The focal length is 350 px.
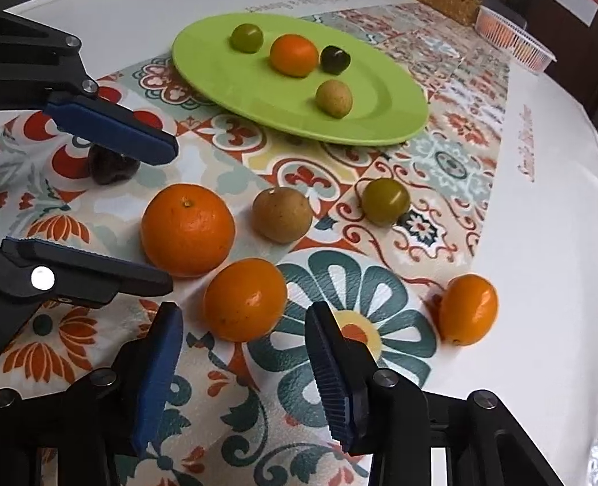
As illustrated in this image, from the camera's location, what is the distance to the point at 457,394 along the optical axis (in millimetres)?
154

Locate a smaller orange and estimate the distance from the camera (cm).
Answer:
[246, 299], 12.5 cm

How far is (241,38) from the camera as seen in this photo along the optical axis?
26.6 centimetres

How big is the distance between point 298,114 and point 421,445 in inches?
8.50

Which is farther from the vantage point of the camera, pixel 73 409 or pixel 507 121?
pixel 507 121

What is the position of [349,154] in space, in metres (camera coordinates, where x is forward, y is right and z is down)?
(0.235, 0.036, -0.060)

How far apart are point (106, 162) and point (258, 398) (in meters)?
0.132

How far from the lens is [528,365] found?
0.176m

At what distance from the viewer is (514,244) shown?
23.6 centimetres

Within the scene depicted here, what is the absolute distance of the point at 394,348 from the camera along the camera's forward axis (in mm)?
159

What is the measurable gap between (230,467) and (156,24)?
1.261 feet

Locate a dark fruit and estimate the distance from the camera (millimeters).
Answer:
(113, 168), 156 millimeters

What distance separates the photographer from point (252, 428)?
0.122 m

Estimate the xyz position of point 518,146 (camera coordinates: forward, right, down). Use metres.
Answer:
(0.349, 0.265, -0.106)

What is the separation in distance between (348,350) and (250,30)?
0.277 meters

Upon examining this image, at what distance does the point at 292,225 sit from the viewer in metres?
0.161

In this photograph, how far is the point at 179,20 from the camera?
0.312 meters

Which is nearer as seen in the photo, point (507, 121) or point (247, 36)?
point (247, 36)

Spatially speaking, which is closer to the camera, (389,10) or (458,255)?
(458,255)
